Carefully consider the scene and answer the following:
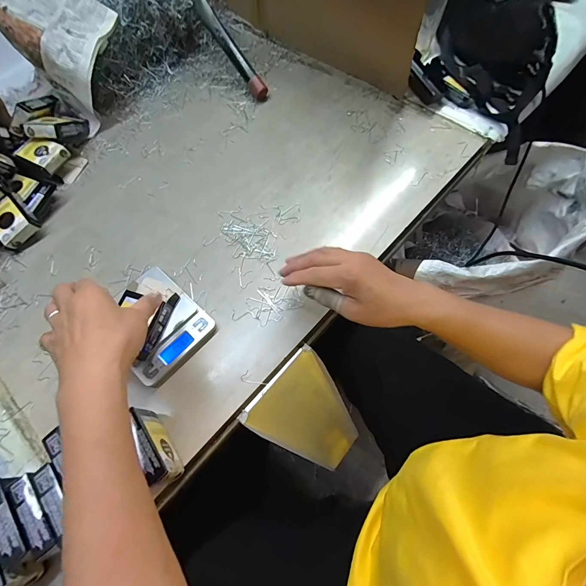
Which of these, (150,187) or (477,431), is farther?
(150,187)

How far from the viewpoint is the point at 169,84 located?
0.64 m

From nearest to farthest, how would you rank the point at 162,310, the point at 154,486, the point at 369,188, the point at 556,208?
1. the point at 154,486
2. the point at 162,310
3. the point at 369,188
4. the point at 556,208

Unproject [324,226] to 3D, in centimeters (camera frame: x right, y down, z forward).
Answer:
(4.6, -9.7, 48.2)

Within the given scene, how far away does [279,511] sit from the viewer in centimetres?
50.9

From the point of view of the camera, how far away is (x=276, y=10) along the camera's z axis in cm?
65.3

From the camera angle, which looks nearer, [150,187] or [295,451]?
[295,451]

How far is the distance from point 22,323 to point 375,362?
480 millimetres

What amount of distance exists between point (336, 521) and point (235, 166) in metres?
0.59

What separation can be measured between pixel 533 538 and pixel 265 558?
0.36 m

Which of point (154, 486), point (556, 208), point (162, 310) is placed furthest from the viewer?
point (556, 208)

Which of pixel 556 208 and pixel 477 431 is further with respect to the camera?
pixel 556 208

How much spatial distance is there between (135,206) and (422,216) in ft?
1.43

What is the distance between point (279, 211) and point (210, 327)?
20.3cm

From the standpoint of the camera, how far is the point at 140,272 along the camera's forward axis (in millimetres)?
457

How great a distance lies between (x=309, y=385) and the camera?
1.380 feet

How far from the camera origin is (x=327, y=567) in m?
0.47

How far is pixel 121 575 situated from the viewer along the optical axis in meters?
0.19

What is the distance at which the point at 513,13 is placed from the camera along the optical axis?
0.58m

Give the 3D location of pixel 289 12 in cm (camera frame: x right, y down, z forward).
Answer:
(-0.8, -54.3, 63.4)

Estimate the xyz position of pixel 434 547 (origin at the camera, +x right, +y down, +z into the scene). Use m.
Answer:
(0.119, 0.214, 0.283)

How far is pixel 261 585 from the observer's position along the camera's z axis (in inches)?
16.92

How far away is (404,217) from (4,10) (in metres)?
0.68
